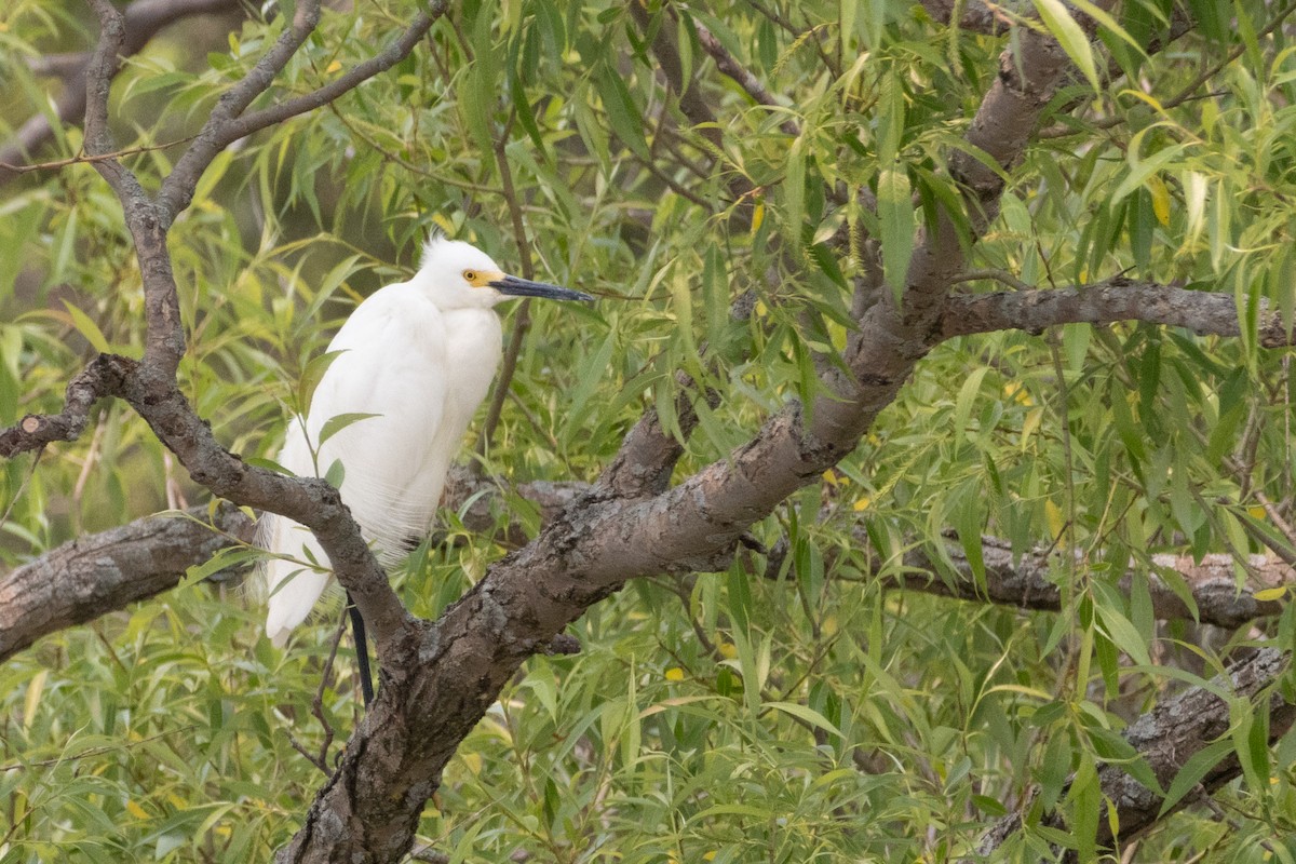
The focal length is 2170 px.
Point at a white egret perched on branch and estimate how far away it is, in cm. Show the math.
Location: (393, 413)
Edge pixels: (272, 637), (482, 253)
Size in pixels = √((482 - 272)² + (637 - 253)²) = 438 px
Actual size ≈ 32.0 cm
Depth = focal length · actual size / size in pixels = 2170 · 32.0 / 438 = 158.5 cm
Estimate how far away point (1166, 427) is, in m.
1.112
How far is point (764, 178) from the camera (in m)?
1.039
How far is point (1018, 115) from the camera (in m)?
0.994
